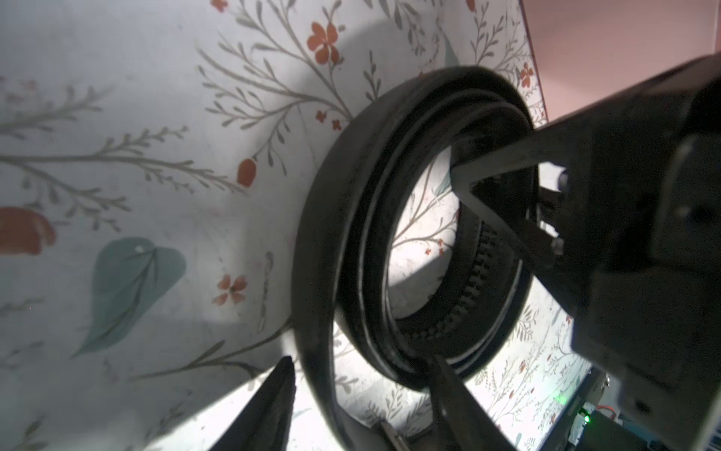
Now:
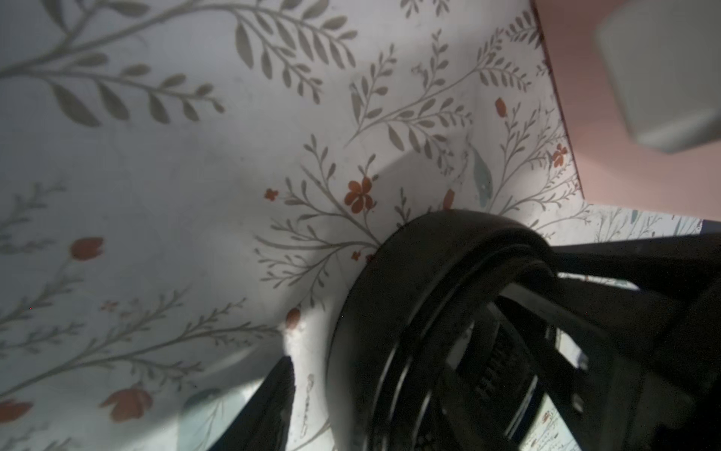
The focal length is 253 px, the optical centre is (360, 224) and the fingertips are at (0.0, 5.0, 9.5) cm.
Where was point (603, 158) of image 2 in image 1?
[567, 77]
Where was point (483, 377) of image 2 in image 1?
[467, 286]
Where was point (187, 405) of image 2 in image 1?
[106, 253]
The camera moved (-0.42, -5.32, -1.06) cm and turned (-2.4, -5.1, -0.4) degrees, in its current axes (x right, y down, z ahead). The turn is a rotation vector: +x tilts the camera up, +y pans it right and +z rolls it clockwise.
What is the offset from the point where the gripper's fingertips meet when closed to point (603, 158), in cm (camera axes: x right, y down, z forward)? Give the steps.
Match in image 1: (567, 77)
Lens distortion: small
With the camera's turn undone = (567, 77) rotated by (2.4, 5.1, 0.4) degrees = (615, 51)
Disparity in y = 51 - 158 = -107 px
Pixels from centre = 51 - 224 = -173 px
Depth = (focal length * move down - pixels from centre * move ahead) / disparity = (253 * (-5.32) - (-173) * (-1.06)) / (-107) = (-1345.96 - 183.38) / (-107) = -1529.34 / (-107) = 14.3 cm
Right of the camera ≈ 13.8 cm
Down from the camera ≈ -3.5 cm
Offset = (right, down, depth) - fingertips = (13.8, -3.5, 14.3) - (0.0, 5.0, 9.5) = (13.8, -8.5, 4.8) cm
Is that point where the fingertips would close? no
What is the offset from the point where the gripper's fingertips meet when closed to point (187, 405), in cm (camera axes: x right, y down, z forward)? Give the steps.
Match in image 1: (106, 253)
Lens distortion: small
With the camera's turn undone = (106, 253) rotated by (2.4, 5.1, 0.4) degrees = (148, 239)
Disparity in y = 239 - 405 = -166 px
Pixels from centre = 239 - 224 = 15 px
Depth = (focal length * move down - pixels from centre * move ahead) / disparity = (253 * (-5.32) - 15 * (-1.06)) / (-166) = (-1345.96 - (-15.9)) / (-166) = -1330.06 / (-166) = 8.0 cm
Right of the camera ≈ -5.5 cm
Down from the camera ≈ 5.4 cm
Offset = (right, down, depth) - fingertips = (-5.5, 5.4, 8.0) - (0.0, 5.0, 9.5) = (-5.5, 0.4, -1.5) cm
Is that point where the fingertips would close? no
